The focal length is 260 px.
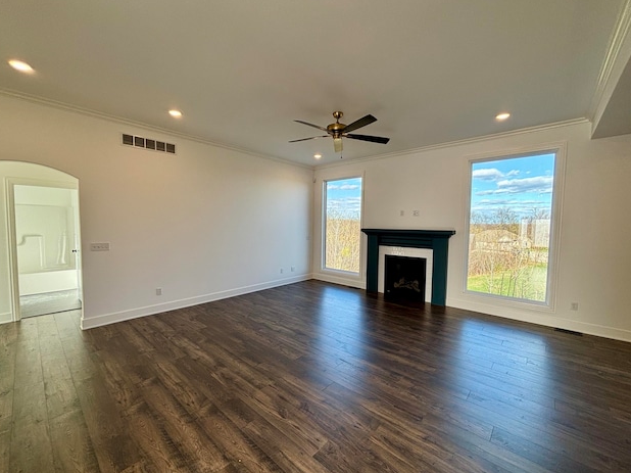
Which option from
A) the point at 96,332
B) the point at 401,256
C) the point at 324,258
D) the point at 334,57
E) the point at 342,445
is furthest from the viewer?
the point at 324,258

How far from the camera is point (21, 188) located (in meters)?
5.21

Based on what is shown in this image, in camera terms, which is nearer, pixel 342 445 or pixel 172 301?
pixel 342 445

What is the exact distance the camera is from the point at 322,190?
22.4 ft

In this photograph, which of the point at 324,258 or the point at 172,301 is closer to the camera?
the point at 172,301

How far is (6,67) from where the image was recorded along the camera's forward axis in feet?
8.37

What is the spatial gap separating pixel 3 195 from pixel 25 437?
12.1 feet

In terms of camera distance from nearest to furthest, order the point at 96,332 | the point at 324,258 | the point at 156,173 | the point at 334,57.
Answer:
1. the point at 334,57
2. the point at 96,332
3. the point at 156,173
4. the point at 324,258

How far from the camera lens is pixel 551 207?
4.00 metres

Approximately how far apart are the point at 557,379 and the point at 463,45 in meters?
3.20

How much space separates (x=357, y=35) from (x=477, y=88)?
161 cm

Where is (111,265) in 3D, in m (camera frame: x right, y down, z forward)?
(-3.00, 0.43, 3.80)

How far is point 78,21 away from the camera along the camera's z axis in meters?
1.97

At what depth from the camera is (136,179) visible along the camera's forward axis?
3994 mm

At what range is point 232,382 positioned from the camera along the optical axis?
2428 mm

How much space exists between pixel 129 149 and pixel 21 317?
10.0ft

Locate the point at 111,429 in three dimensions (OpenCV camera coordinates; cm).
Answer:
(-146, 138, 183)

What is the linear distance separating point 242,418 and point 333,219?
525 cm

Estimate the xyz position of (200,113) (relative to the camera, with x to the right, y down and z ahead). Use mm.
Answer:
(-1594, -1690, 3622)

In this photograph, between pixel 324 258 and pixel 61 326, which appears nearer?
pixel 61 326

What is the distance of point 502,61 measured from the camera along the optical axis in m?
2.44

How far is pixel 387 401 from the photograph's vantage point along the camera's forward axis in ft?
7.20

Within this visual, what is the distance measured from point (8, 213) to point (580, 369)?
745cm
